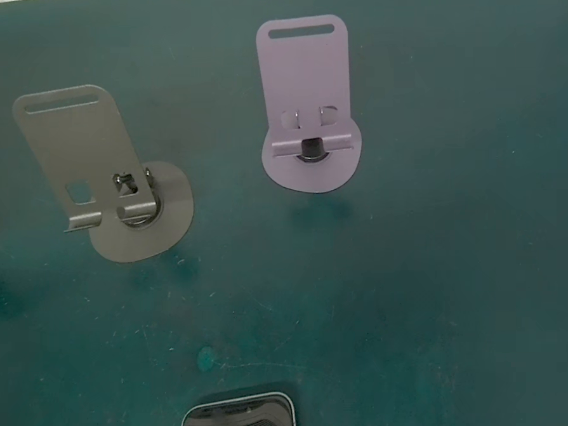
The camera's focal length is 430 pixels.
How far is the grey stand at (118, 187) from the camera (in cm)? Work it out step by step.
Actual size: about 12.5 cm
Edges: (73, 88), (150, 255)
Size in pixels = sqrt((150 - 73)^2 + (255 - 88)^2) = 184 px
Distance = focal length * actual size / size in pixels = 430 * 12.5 / 184 = 29.2 cm
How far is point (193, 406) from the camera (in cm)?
28.0
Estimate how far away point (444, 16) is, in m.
0.429
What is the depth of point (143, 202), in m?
0.290
